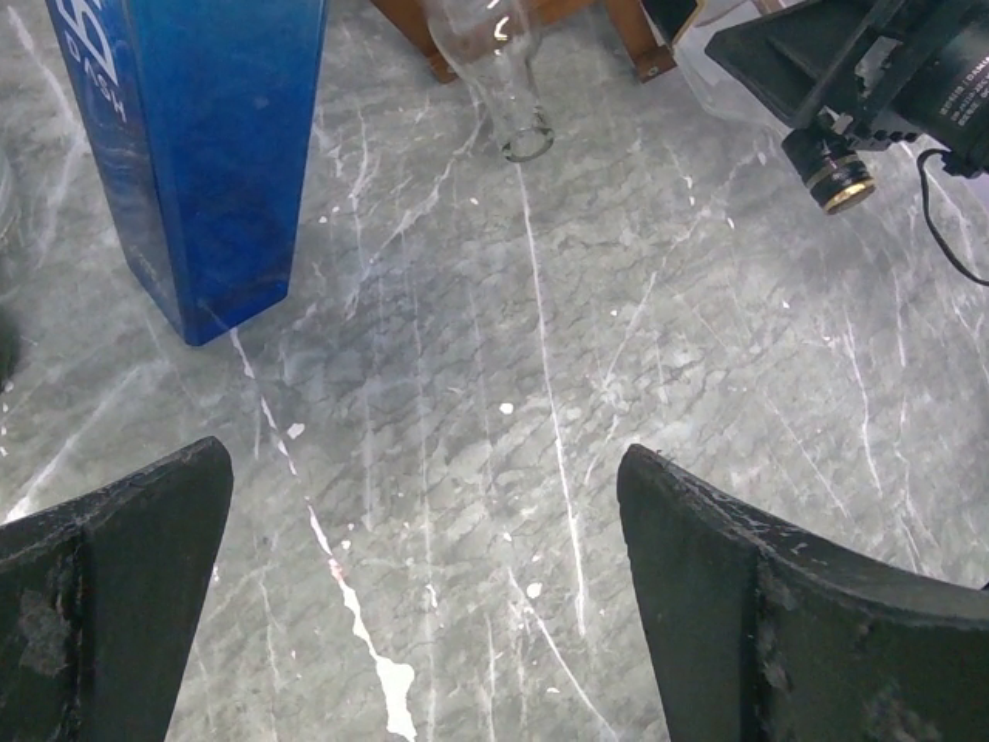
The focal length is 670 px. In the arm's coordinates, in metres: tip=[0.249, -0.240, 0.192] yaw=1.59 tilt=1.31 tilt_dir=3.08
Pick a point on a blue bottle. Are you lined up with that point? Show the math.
Blue bottle: at (193, 70)
Spot straight below the gripper: (318, 562)
Gap right in the image: about -0.065 m
Gap up in the image: about 0.102 m
Image right, in the arm's axes = (cos(yaw), sin(yaw)) = (cos(1.59), sin(1.59)) = (-0.019, 1.000)
Image up, in the arm's axes = (-sin(yaw), cos(yaw)) = (-1.000, -0.019)
Move = gap right * image right + gap up * image up = -0.065 * (-0.019, 1.000) + 0.102 * (-1.000, -0.019) = (-0.101, -0.067) m
Target = tip + move = (0.249, -0.240) + (-0.101, -0.067) = (0.148, -0.307) m
Distance to move = sqrt((-0.101)^2 + (-0.067)^2) = 0.121 m
Lined up (within 0.02 m)? 0.121 >= 0.02, so no
